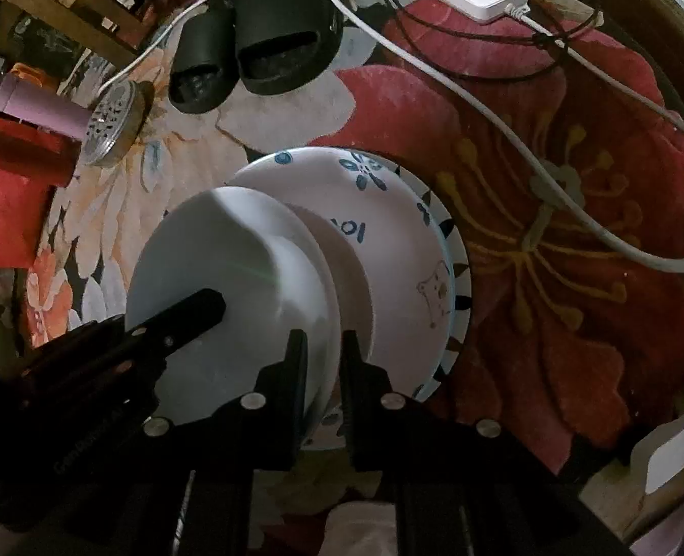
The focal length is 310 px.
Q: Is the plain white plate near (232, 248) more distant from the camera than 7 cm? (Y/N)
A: Y.
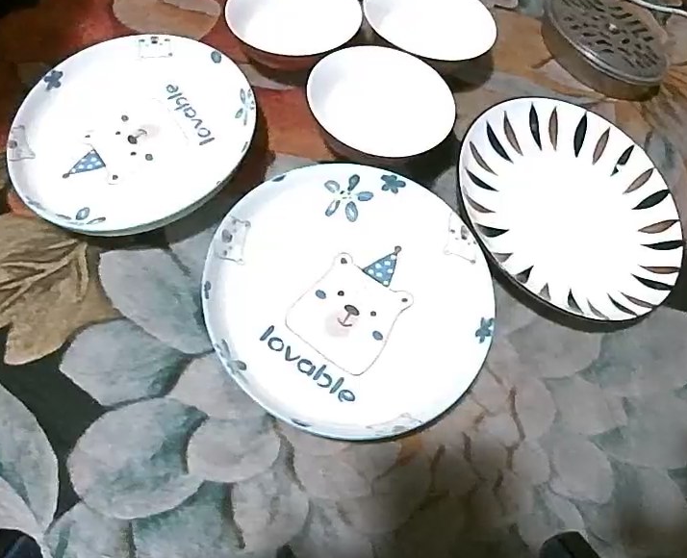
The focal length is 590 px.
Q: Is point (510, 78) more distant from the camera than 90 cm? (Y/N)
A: N.
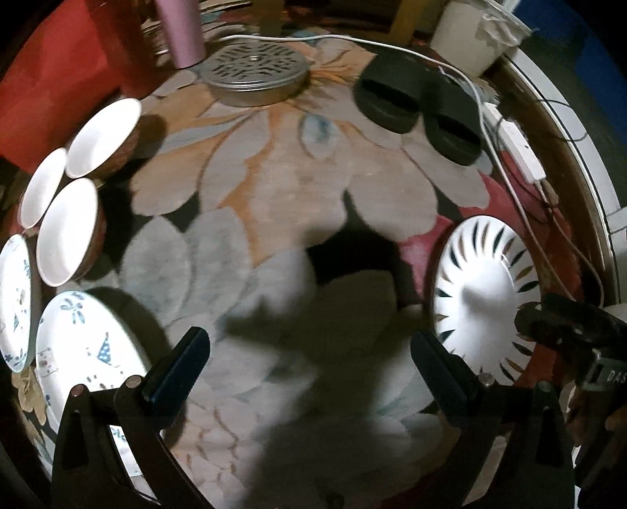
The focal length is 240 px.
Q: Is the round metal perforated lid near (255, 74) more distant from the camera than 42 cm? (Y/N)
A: N.
